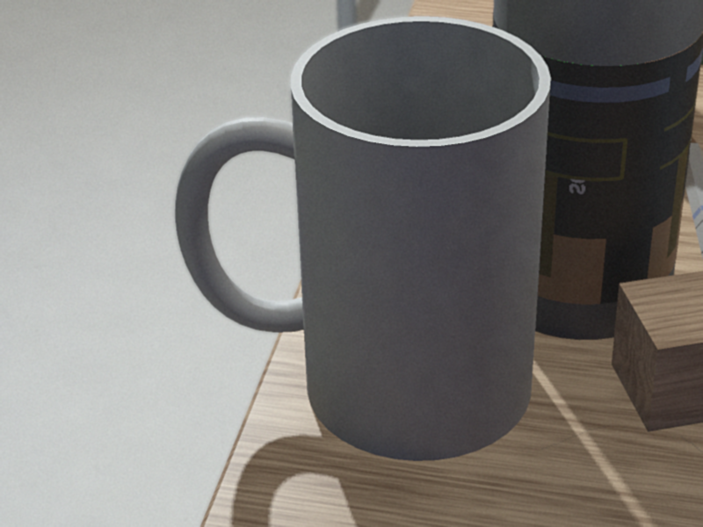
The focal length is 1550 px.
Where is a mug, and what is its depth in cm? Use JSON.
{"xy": [401, 230], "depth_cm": 41.2}
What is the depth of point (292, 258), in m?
1.81
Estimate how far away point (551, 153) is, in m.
0.47
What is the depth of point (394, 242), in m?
0.41
